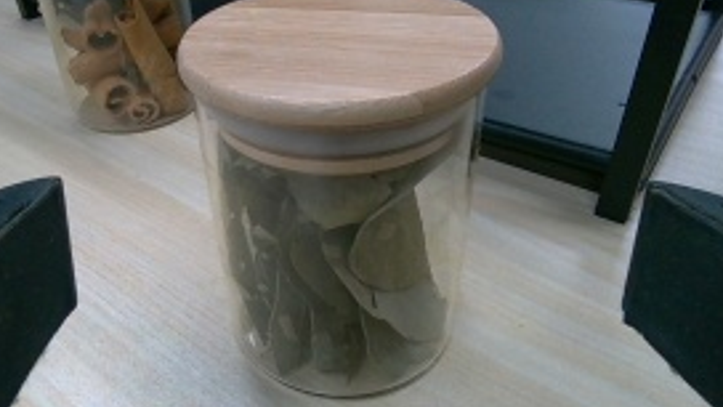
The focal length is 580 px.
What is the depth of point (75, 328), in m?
0.168
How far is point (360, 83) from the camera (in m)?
0.104
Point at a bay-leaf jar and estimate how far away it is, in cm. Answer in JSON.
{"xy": [336, 70], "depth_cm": 11.0}
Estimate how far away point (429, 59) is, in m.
0.111
